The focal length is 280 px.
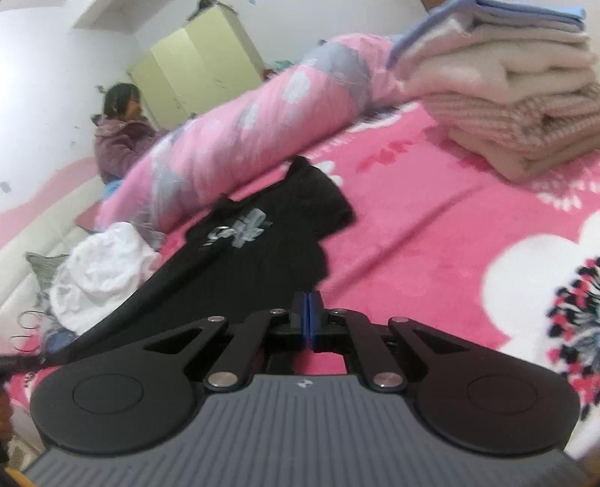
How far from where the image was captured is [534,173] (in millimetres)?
234

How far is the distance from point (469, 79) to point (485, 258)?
0.177 m

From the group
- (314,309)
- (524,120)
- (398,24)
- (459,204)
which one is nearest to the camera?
(314,309)

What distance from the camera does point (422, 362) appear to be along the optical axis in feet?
0.201

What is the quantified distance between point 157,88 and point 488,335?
8.655 feet

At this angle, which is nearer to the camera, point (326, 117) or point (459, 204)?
point (459, 204)

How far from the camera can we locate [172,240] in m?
0.725

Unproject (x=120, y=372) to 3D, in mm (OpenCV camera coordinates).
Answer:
(-45, 34, 51)

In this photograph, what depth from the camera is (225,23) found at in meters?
1.707

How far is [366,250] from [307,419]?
0.840 feet

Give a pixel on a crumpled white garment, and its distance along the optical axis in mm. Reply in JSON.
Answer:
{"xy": [101, 270], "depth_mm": 551}

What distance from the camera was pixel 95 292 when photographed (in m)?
0.519

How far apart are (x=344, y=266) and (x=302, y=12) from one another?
2.607 meters

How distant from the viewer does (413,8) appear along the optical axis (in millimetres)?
1777

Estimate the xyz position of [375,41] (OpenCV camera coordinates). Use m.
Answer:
(0.220, -0.600, 0.704)

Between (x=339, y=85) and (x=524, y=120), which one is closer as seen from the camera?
(x=524, y=120)

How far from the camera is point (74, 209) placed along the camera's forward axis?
1.171 metres

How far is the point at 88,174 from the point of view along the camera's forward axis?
134.5 centimetres

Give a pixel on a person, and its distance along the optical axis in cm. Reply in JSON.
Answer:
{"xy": [120, 139], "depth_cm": 92.7}
